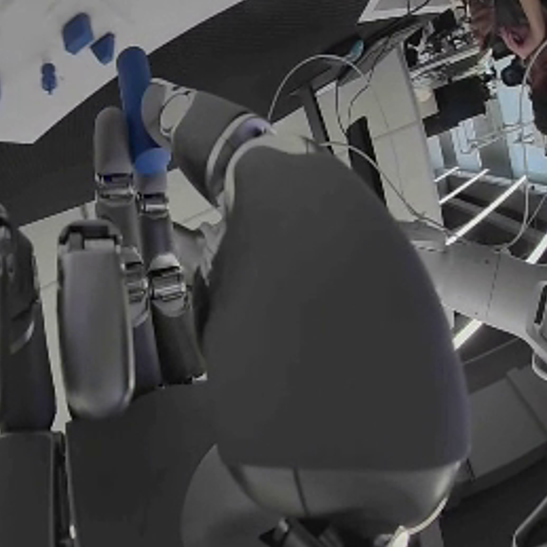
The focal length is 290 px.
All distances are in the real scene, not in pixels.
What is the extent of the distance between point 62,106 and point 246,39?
0.264 m

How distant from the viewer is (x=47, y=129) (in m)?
0.282

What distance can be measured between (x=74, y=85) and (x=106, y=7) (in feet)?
0.394

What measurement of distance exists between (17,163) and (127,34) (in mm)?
292

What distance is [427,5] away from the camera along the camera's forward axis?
1.687 ft

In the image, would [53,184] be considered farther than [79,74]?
Yes

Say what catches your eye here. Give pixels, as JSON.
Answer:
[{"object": "small blue peg", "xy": [136, 102]}]

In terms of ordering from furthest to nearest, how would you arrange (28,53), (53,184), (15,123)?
(53,184), (15,123), (28,53)

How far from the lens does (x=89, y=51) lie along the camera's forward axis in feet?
0.635

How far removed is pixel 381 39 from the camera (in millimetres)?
588

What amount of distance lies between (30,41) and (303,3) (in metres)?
0.327

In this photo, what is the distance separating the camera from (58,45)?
0.157 m

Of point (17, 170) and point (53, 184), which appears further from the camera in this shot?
point (53, 184)

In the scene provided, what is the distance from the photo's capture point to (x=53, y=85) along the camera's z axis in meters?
0.168

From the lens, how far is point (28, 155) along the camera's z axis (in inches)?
12.17

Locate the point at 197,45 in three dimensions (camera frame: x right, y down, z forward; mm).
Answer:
(-88, -227, 299)

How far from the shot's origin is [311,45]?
493 mm

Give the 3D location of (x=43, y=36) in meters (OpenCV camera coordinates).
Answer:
(-0.173, -0.144, 0.138)
